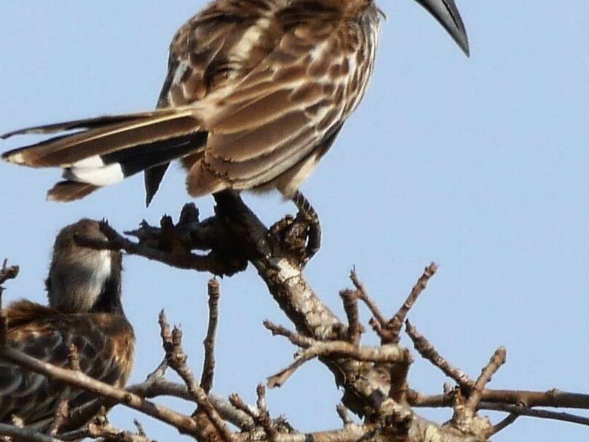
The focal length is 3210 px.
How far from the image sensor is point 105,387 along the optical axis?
249 inches

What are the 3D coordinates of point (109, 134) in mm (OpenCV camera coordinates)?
(-554, -260, 9598)

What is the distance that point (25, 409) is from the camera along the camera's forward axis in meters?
12.1

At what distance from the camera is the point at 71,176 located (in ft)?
30.0

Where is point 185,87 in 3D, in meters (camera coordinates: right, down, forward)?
(-0.38, -0.46, 11.13)

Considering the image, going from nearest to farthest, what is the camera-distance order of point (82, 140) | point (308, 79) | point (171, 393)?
point (171, 393), point (82, 140), point (308, 79)

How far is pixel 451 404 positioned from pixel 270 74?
14.6 ft

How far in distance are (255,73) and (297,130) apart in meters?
0.43

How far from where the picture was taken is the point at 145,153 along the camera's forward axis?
9.87 metres

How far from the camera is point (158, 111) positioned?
10416 mm

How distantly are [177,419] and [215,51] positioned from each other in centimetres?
504

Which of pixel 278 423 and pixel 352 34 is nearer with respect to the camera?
pixel 278 423

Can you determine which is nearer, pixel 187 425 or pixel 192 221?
pixel 187 425

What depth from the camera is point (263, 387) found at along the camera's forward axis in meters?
6.43

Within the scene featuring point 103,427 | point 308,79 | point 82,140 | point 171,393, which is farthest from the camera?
point 308,79

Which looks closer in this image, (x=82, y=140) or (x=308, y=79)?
(x=82, y=140)

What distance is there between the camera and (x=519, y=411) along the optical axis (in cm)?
707

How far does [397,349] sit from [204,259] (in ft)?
11.7

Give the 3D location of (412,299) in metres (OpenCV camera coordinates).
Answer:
(0.23, 0.15, 6.19)

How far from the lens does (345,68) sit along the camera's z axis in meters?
11.8

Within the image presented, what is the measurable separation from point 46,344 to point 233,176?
288cm

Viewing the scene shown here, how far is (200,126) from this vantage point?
415 inches

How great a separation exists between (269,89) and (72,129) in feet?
5.73
